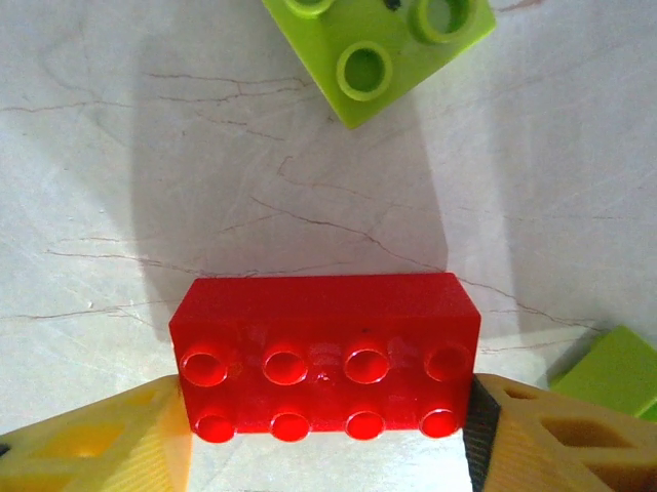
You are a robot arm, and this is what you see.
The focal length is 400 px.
I need to know which is nearer the camera, point column 429, row 68 or point column 595, row 216. Point column 429, row 68
Does the gap between the lens and the red brick seen at column 323, row 338 exceed 4 centimetres? Yes
Guess how far point column 295, row 329 is from the lens. 8.0 centimetres
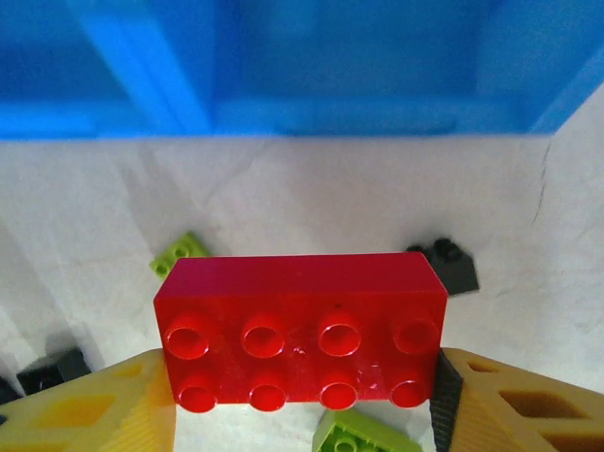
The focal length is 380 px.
I need to know which is nearer the camera, point column 307, row 268 or point column 50, row 299. Point column 307, row 268
Does the gap between the lens and point column 518, row 357 exceed 14 centimetres? Yes
Guess how far the red brick seen at column 299, row 330 is from the lens. 8.3 centimetres
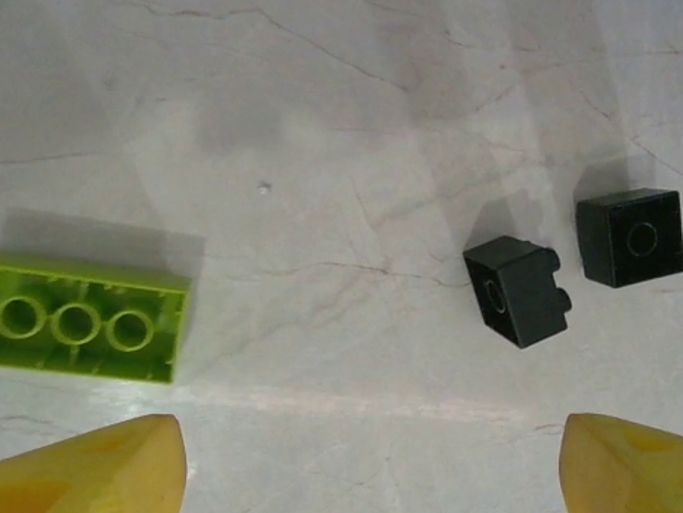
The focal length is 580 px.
Does the gap between the lens and point column 402, row 342 exceed 10 centimetres? Yes
Guess how far the worktop seen at column 346, row 48 is from the lens. 20.2 centimetres
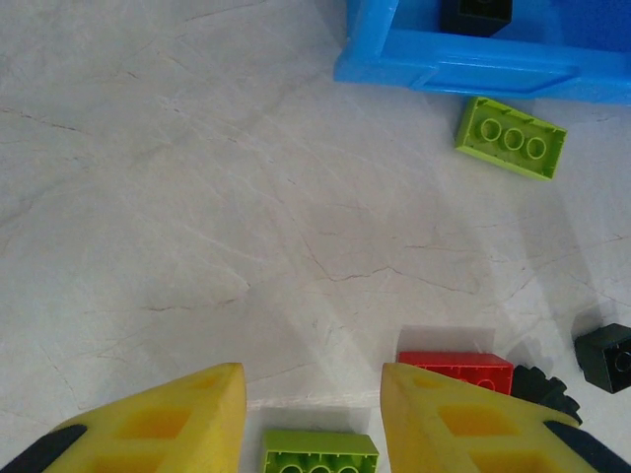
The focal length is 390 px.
Does the gap between the lens and the lime lego seen at column 320, row 453 exceed 50 centimetres? No
Guess how far point column 364, row 266 is from the lens. 22.8 centimetres
